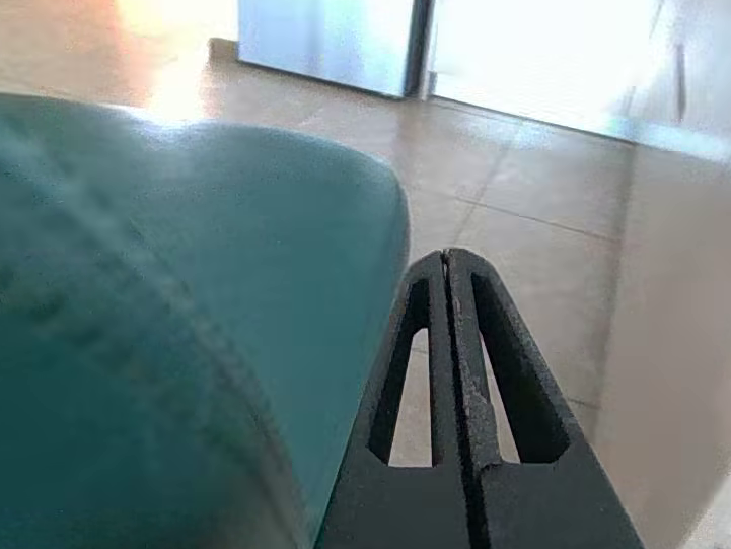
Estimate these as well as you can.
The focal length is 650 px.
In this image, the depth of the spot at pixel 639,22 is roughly 1.81 metres.
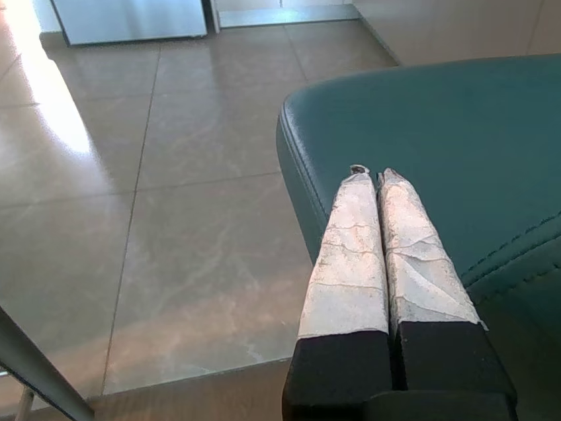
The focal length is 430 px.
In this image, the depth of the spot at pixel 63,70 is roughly 1.91 metres.
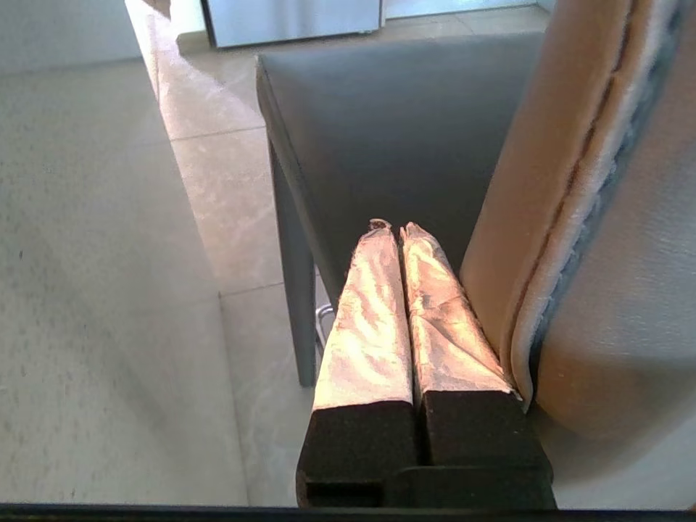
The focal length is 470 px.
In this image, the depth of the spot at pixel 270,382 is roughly 0.84 metres.
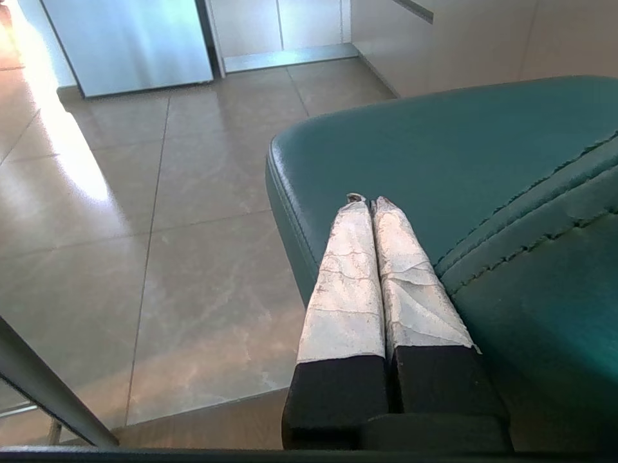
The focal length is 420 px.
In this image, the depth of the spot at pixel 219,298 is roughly 1.06 metres.
